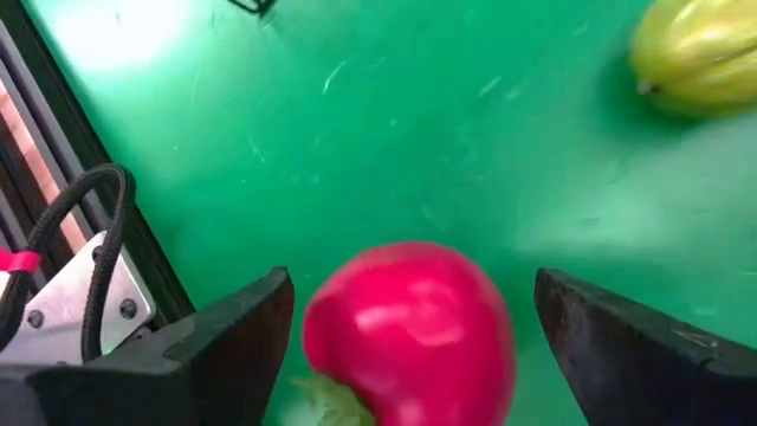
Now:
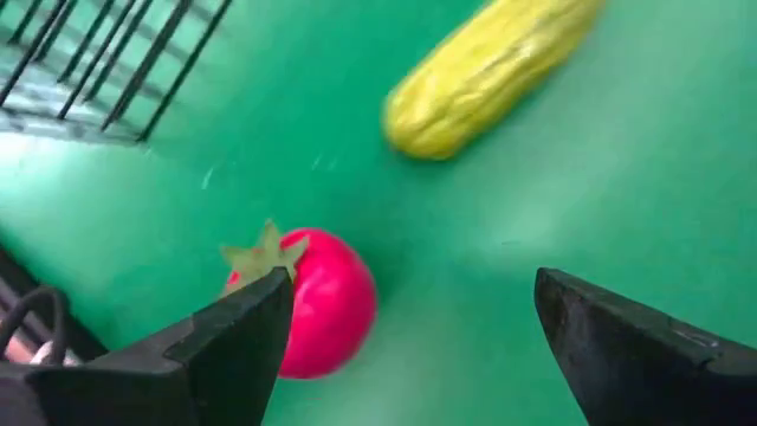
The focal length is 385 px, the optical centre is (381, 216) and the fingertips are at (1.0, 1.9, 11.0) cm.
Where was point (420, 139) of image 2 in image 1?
[711, 75]
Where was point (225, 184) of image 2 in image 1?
[354, 90]
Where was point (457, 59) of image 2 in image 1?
out of view
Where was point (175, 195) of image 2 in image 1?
[287, 92]
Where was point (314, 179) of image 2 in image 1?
[473, 110]
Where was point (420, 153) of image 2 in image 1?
[692, 100]
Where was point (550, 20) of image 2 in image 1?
out of view
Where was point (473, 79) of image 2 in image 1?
out of view
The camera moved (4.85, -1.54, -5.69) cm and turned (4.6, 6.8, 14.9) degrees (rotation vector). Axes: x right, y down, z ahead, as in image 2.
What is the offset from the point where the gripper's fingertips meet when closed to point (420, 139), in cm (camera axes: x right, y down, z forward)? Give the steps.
In image 1: (711, 75)
Lens distortion: small
With the camera's turn undone = (711, 75) rotated by (-4.6, -6.8, -14.9) degrees = (594, 53)
Disparity in x = 594 − 420 = 174 px
Pixels from centre = 594 − 381 = 213 px
Depth = (focal length × move right − pixels from centre × move ahead) ÷ disparity = (385 × 4.85 − 213 × (-5.69)) ÷ 174 = (1867.25 − (-1211.97)) ÷ 174 = 3079.22 ÷ 174 = 17.7 cm
Right of the camera = (x − centre x) × depth ÷ focal length = (420 − 381) × 17.7 ÷ 385 = 1.8 cm
Down from the camera = (y − centre y) × depth ÷ focal length = (139 − 216) × 17.7 ÷ 385 = -3.5 cm
From the fingertips = (right, down, depth) − fingertips = (1.8, -3.5, 17.7) − (1.0, 1.9, 11.0) = (0.8, -5.4, 6.7) cm
Between the fingers? no
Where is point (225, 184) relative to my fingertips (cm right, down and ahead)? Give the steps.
In image 1: (354, 90)
Lens distortion: small
With the camera's turn undone = (354, 90) rotated by (-4.6, -6.8, -14.9) degrees = (281, 138)
Disparity in x = 281 − 225 = 56 px
Pixels from centre = 281 − 381 = -100 px
Depth = (focal length × move right − pixels from centre × move ahead) ÷ disparity = (385 × 4.85 − (-100) × (-5.69)) ÷ 56 = (1867.25 − 569) ÷ 56 = 1298.25 ÷ 56 = 23.2 cm
Right of the camera = (x − centre x) × depth ÷ focal length = (225 − 381) × 23.2 ÷ 385 = -9.4 cm
Down from the camera = (y − centre y) × depth ÷ focal length = (184 − 216) × 23.2 ÷ 385 = -1.9 cm
From the fingertips = (right, down, depth) − fingertips = (-9.4, -1.9, 23.2) − (1.0, 1.9, 11.0) = (-10.4, -3.8, 12.2) cm
Between the fingers? no
